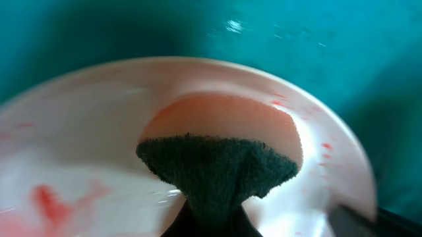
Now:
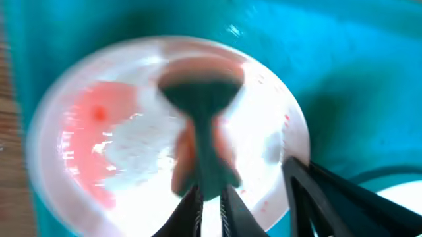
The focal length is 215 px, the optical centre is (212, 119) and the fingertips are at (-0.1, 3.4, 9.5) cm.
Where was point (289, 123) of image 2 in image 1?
[331, 154]
